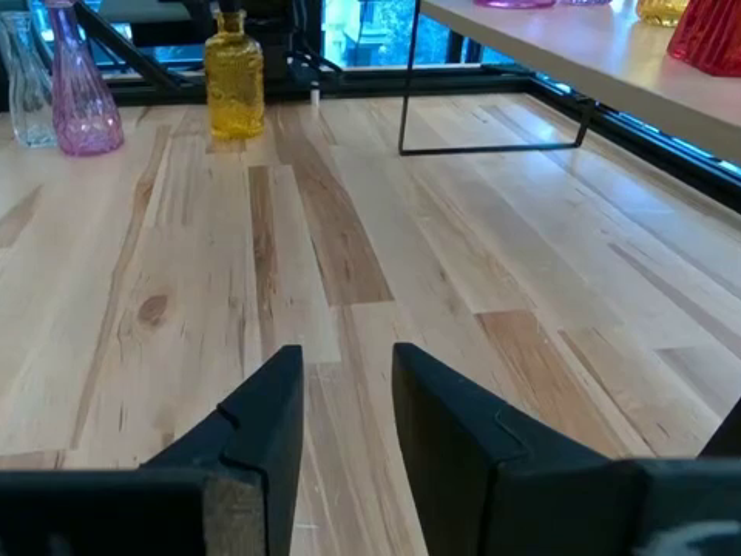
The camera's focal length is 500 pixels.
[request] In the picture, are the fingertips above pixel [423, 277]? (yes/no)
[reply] No
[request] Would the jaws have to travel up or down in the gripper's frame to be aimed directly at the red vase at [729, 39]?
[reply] up
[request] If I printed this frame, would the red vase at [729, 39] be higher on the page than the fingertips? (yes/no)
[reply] Yes
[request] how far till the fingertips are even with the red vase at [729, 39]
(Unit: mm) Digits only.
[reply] 140
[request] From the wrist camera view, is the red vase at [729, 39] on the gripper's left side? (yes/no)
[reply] No
